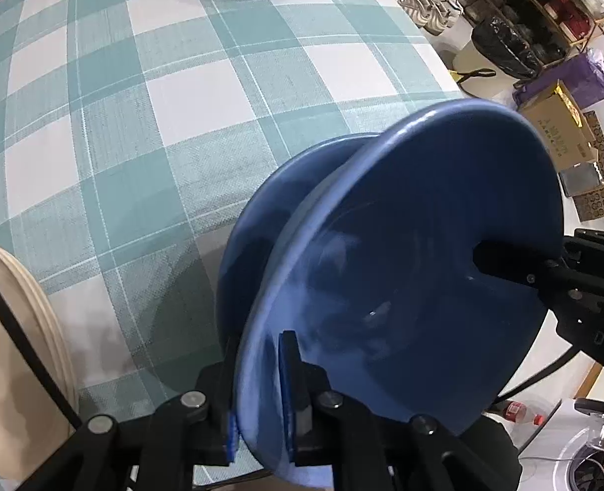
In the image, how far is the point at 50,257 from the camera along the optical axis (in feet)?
0.571

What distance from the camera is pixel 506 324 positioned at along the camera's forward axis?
152 millimetres

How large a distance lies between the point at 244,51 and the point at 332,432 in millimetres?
293

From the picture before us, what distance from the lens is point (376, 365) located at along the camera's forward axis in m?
0.170

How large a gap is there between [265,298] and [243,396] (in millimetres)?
30

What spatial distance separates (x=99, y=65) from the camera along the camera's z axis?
204 mm

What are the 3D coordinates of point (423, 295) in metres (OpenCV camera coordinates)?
(0.076, 0.030, 0.178)

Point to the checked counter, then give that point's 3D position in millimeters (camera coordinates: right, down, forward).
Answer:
(147, 129), at (-120, -95, 209)

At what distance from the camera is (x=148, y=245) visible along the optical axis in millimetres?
197

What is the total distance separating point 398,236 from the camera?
16.8cm

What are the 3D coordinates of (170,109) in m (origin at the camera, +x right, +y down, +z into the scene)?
(-0.104, -0.113, 0.216)

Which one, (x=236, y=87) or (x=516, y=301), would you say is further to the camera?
(x=236, y=87)

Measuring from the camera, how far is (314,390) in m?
0.082

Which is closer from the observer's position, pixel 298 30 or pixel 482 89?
pixel 298 30

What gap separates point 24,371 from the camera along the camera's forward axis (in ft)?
0.483

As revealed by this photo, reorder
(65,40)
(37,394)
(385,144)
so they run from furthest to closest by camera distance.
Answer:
(65,40) > (37,394) > (385,144)

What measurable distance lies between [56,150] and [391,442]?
28.8 centimetres

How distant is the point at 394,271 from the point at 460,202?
0.183 feet
